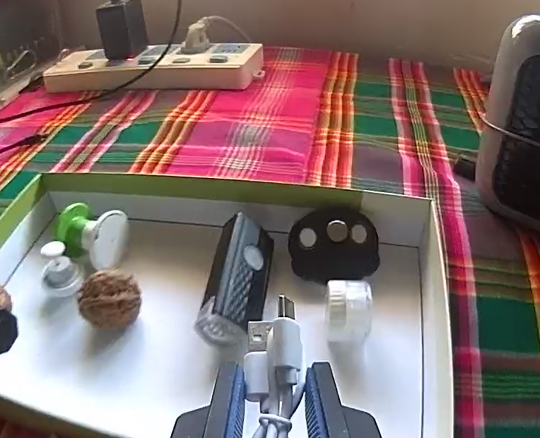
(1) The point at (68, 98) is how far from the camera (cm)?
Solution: About 43.9 cm from the camera.
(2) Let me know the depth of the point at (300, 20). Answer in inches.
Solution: That's 20.1 in.
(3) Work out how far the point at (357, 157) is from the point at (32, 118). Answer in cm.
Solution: It's about 34.1 cm.
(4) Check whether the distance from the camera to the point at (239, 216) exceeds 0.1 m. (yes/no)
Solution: Yes
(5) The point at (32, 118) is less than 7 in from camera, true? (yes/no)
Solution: No
